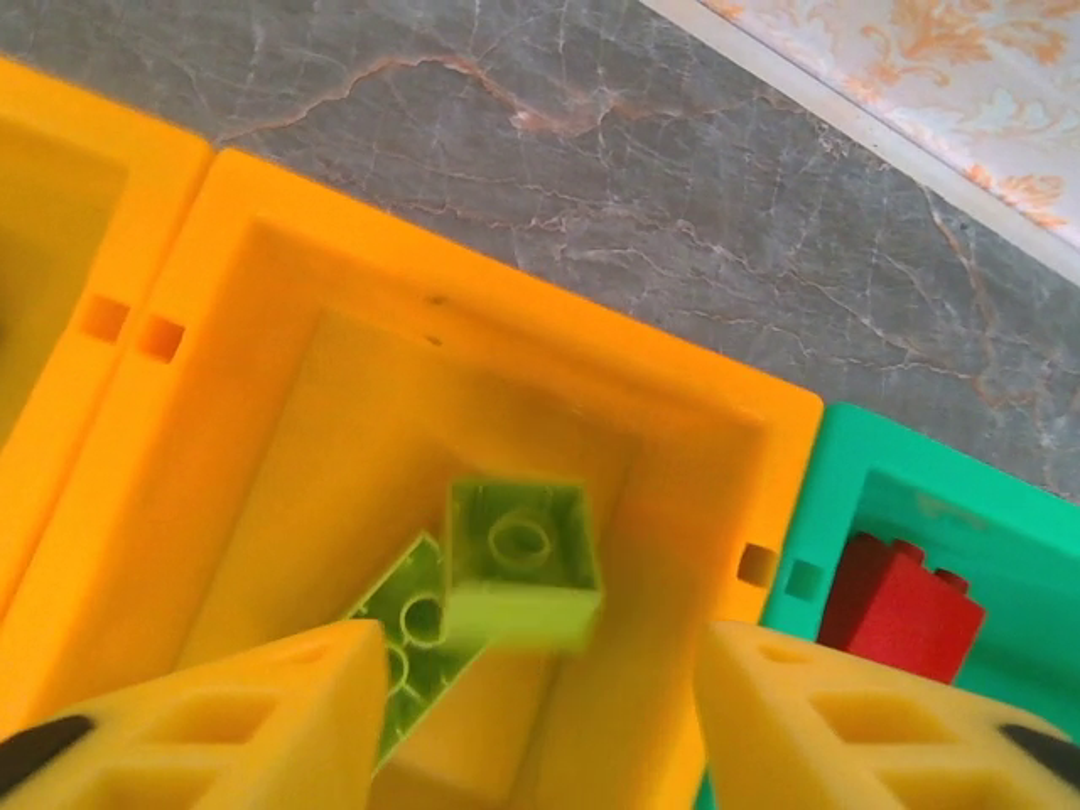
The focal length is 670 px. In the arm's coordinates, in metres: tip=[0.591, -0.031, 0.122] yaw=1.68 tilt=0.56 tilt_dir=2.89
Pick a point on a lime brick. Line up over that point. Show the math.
Lime brick: at (520, 566)
Spot straight below the gripper: (483, 571)
Error right in the image ≈ 0.009 m
Error up in the image ≈ 0.000 m
Image right, in the arm's axes = (cos(yaw), sin(yaw)) = (cos(1.68), sin(1.68)) = (-0.109, 0.994)
Image up, in the arm's axes = (-sin(yaw), cos(yaw)) = (-0.994, -0.109)
Move = error right × image right + error up × image up = 0.009 × (-0.109, 0.994) + 0.000 × (-0.994, -0.109) = (-0.001, 0.009) m
Target = tip + move = (0.591, -0.031) + (-0.001, 0.009) = (0.590, -0.022) m
Length of the move = √((-0.001)² + 0.009²) = 0.009 m
Lined up to begin with (within 0.02 m)? 0.009 < 0.02, so yes
